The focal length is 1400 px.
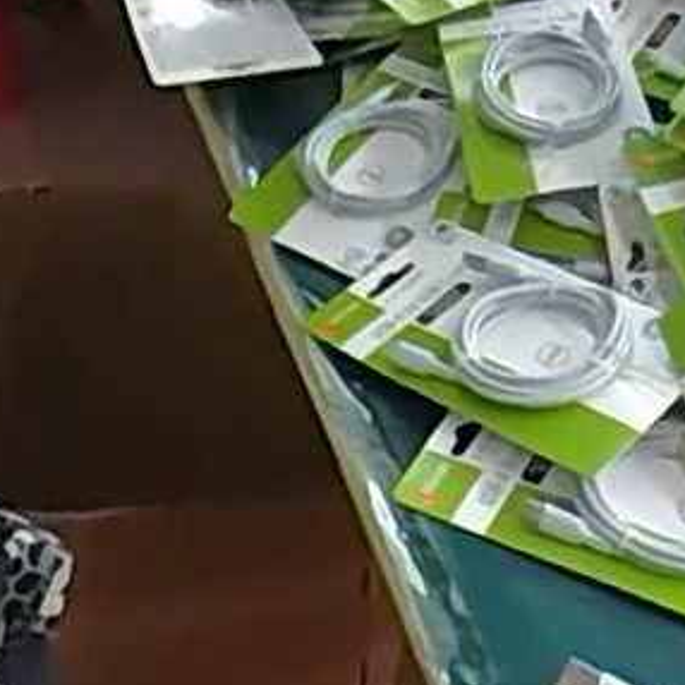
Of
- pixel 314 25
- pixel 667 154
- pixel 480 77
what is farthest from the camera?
pixel 314 25

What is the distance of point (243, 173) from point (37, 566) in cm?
43.8

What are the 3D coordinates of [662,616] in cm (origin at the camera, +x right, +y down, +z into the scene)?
(12.3, 10.6, 53.6)

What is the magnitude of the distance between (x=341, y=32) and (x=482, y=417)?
1.241 ft

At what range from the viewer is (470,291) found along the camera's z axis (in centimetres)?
66.8

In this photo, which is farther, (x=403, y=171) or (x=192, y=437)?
(x=192, y=437)

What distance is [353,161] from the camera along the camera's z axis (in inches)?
30.17

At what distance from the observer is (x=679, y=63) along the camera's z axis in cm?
74.0

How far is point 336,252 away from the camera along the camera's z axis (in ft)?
2.358

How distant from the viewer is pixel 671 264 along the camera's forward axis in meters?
0.644

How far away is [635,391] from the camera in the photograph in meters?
0.591

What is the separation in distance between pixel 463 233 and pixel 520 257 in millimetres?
40

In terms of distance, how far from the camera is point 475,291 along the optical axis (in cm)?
66.7

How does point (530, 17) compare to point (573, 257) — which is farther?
point (530, 17)

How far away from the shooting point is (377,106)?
2.536 ft

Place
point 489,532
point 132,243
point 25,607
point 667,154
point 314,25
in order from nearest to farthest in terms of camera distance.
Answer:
point 25,607
point 489,532
point 667,154
point 314,25
point 132,243

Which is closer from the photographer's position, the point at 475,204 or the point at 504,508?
the point at 504,508

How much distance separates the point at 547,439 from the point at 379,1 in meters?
0.362

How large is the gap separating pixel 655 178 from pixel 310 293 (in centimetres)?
18.0

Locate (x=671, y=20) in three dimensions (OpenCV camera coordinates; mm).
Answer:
(183, -180, 761)

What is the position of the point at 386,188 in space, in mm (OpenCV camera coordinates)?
(24, -82, 747)

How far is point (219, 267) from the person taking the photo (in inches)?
69.70

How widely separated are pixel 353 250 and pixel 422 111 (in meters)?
0.101
